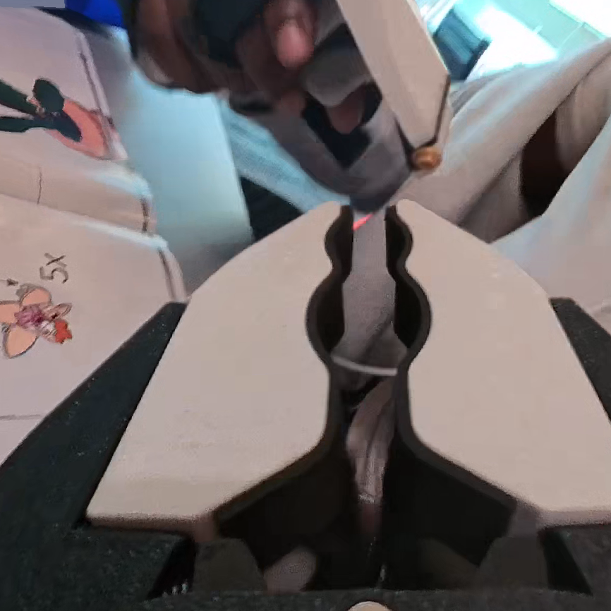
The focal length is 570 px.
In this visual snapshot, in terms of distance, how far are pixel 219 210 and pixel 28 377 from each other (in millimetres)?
178

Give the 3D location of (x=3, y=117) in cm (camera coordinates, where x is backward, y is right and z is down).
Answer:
(-26.6, -13.3, -8.8)

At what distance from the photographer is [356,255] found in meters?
0.332

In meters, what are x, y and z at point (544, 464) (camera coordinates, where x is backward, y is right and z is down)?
(-0.068, 0.029, 0.019)

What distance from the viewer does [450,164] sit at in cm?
35.7

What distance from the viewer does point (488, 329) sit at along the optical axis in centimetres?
8.7

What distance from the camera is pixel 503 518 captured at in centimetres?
6.5

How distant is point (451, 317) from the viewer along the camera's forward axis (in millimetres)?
90

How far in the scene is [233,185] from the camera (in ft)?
1.266

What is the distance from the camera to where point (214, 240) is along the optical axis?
0.322 meters

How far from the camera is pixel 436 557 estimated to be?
211 mm

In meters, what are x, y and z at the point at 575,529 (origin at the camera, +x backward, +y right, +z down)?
(-0.062, 0.030, 0.024)

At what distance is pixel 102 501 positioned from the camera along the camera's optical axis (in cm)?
7.2
